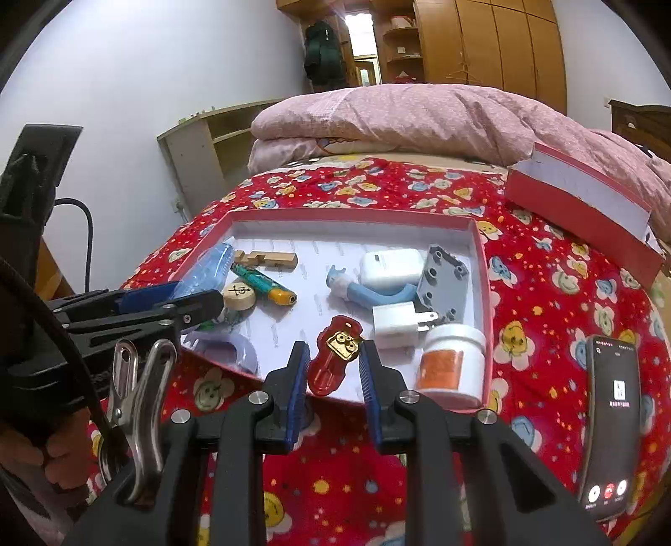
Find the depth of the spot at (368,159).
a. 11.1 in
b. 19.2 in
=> b. 19.2 in
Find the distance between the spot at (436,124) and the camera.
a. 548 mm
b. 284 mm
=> a. 548 mm
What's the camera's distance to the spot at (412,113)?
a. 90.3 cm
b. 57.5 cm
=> b. 57.5 cm
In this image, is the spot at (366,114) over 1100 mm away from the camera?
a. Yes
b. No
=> b. No
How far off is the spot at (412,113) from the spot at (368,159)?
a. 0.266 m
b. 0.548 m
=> a. 0.266 m
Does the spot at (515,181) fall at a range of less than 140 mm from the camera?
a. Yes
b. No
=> b. No
